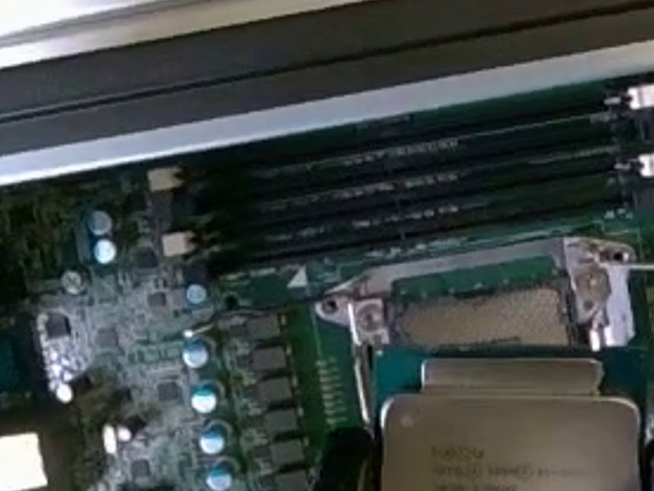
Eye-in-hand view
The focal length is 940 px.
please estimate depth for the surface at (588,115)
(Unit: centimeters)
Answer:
about 28.4 cm
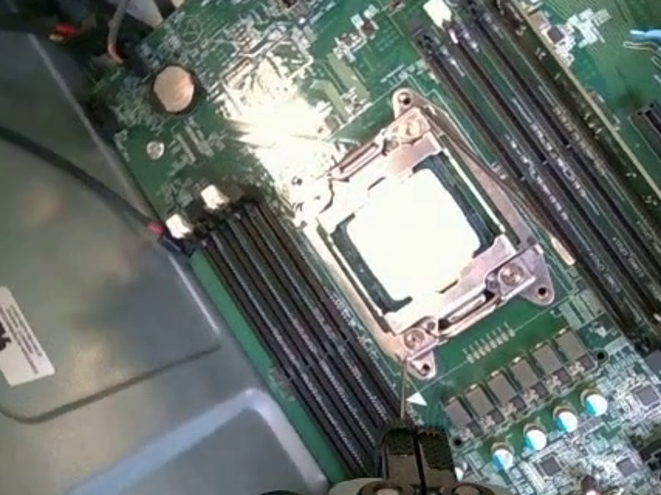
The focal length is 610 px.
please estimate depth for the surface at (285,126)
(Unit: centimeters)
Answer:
about 26.3 cm
